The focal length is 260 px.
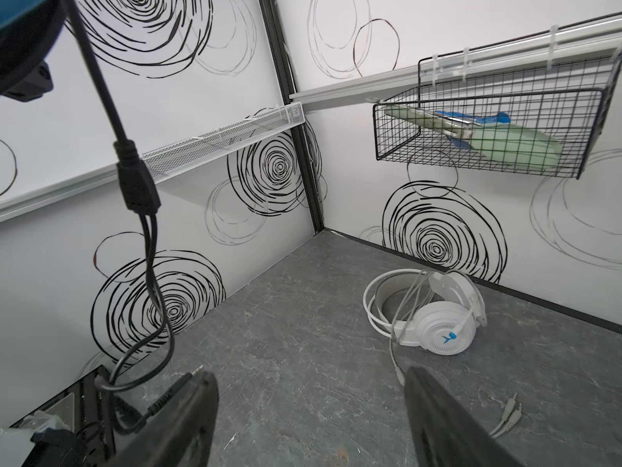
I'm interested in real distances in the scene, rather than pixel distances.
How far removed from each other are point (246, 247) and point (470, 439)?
807 mm

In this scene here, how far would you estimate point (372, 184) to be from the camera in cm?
75.8

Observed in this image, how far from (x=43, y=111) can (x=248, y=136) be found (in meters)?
0.393

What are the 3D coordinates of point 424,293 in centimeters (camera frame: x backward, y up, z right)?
(-58.9, -12.7, 25.6)

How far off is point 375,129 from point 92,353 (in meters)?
0.783

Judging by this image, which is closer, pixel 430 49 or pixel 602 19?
pixel 602 19

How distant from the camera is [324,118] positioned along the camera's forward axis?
0.782 metres

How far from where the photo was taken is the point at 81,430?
506mm

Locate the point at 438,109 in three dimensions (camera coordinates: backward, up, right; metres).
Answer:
(-0.499, 0.222, 0.245)

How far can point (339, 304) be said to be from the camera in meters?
0.626

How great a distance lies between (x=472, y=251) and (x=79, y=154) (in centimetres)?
87.5

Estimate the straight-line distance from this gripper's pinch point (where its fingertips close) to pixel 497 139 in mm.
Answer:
360

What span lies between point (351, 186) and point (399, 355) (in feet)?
1.606

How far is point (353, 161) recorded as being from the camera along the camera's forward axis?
774 millimetres

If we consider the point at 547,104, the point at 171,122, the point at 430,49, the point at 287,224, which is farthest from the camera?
the point at 287,224

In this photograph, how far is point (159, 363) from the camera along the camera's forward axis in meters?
0.605

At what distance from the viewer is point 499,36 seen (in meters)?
0.411

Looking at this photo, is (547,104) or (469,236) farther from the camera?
(469,236)

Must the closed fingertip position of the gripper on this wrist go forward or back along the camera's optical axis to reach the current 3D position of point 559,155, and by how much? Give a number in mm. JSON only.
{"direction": "forward", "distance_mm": 209}

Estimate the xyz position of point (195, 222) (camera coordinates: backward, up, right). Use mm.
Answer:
(-713, 30, -316)

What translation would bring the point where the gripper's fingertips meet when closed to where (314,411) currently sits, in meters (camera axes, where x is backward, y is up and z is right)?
(-0.345, -0.230, 0.007)

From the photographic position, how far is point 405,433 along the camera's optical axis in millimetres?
386

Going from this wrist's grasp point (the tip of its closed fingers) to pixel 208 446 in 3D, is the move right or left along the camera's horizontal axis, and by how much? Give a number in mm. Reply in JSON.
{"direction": "left", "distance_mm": 33}

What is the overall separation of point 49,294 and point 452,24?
0.922m

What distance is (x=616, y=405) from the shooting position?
14.03 inches

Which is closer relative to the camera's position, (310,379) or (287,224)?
(310,379)

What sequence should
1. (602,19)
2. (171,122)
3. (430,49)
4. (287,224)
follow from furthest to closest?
(287,224), (171,122), (430,49), (602,19)
